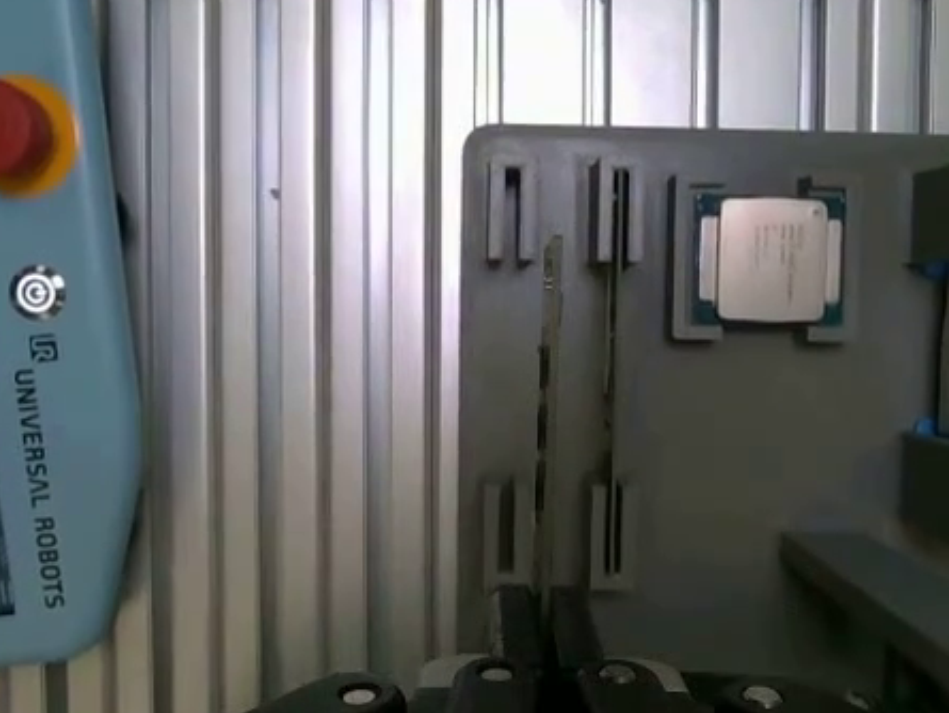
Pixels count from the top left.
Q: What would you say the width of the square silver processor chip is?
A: About 3.8 centimetres.
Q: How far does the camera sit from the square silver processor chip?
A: About 28.6 centimetres.
